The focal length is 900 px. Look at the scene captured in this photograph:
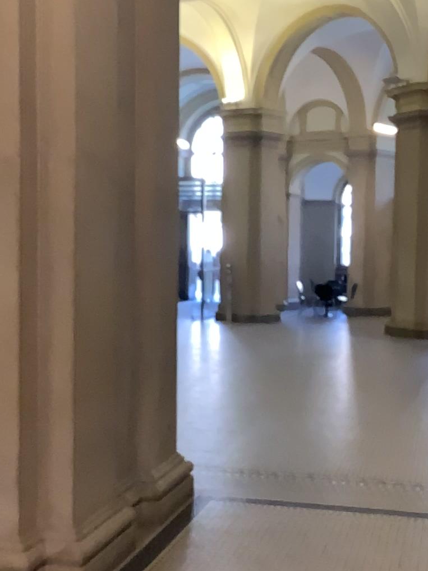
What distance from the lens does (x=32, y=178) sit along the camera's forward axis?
4124 millimetres

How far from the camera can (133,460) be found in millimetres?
4957

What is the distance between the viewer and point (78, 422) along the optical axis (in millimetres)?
4494

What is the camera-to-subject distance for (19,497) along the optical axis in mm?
4166

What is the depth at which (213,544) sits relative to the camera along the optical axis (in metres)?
4.70

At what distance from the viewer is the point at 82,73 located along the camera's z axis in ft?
13.8

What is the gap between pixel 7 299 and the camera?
4.02 meters

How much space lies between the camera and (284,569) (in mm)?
4372

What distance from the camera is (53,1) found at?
4.13 metres
